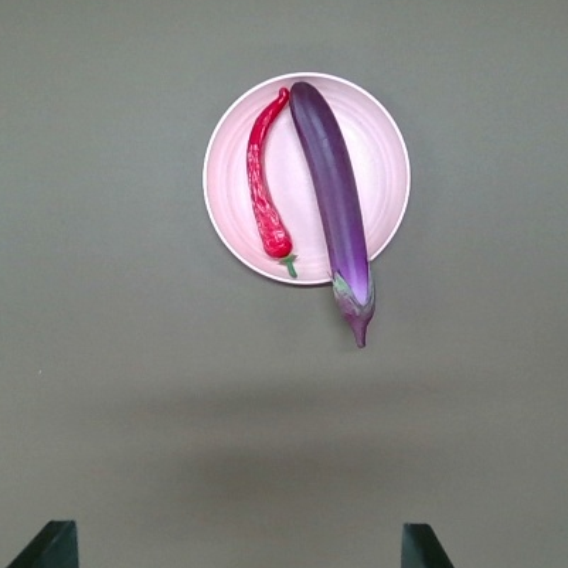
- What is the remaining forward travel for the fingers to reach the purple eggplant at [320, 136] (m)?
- around 0.348 metres
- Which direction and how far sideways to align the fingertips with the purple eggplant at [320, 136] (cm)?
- right 5.0 centimetres
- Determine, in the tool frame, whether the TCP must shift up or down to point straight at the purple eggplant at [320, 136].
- up
